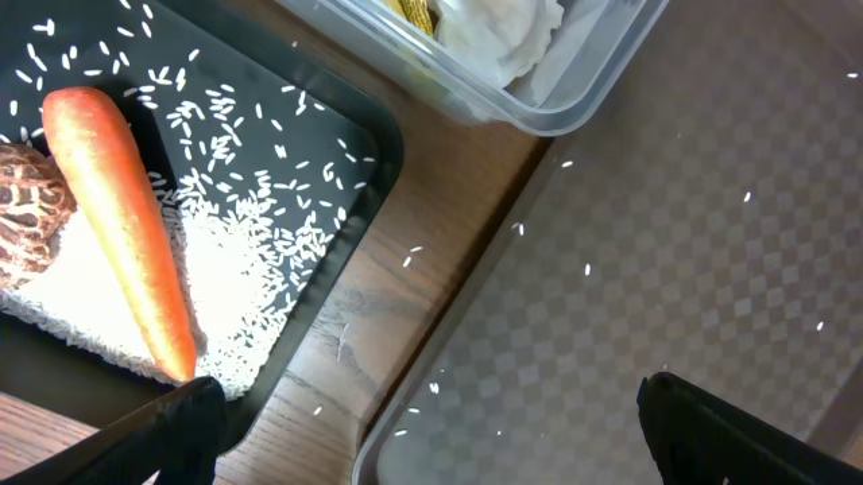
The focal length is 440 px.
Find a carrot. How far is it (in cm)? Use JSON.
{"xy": [88, 134], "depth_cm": 18.4}
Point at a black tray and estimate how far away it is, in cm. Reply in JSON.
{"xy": [58, 376], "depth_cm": 20.6}
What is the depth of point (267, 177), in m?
0.22
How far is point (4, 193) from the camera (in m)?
0.18
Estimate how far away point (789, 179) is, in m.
0.28
